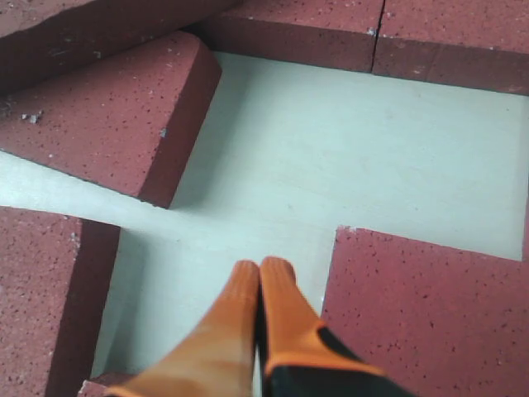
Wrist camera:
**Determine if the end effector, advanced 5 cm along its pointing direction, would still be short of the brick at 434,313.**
yes

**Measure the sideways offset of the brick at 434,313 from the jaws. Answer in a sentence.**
For the fingers to line up with the brick at 434,313, the hand should shift 9.0 cm to the right.

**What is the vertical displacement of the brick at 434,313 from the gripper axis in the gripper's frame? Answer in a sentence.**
In the gripper's frame, the brick at 434,313 sits relative to its pointing line, up or down, at 6.7 cm down.

